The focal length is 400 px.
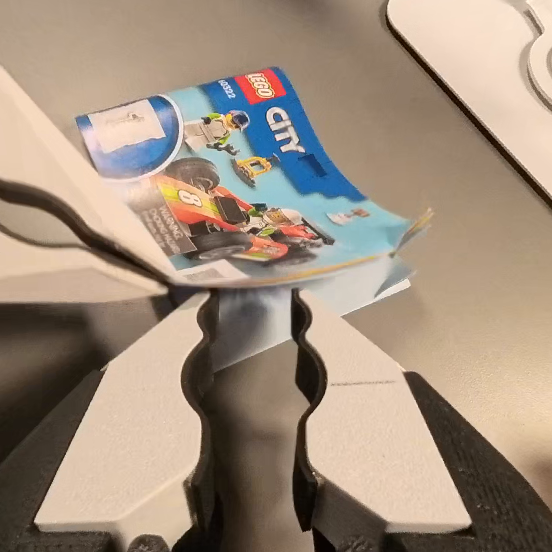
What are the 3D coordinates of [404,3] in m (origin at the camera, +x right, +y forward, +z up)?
(0.076, 0.273, 0.160)

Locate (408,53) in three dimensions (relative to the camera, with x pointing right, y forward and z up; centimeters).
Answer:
(7.6, 25.9, 12.5)

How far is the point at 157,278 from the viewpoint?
0.119 m

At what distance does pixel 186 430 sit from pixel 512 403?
0.466ft

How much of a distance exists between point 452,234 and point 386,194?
0.036 meters

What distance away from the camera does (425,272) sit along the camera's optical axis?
0.186 m

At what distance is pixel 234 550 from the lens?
122 mm

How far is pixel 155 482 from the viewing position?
2.54 inches

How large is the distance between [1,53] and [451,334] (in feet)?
0.845

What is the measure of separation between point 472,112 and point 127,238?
0.206 m

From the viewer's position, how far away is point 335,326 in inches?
4.41

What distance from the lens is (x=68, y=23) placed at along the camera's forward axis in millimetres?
233

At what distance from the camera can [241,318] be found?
161 millimetres

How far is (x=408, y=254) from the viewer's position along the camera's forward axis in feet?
0.621

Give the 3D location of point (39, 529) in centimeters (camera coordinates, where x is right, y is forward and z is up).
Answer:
(-3.7, 5.6, -4.0)

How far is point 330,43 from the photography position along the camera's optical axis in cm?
25.4
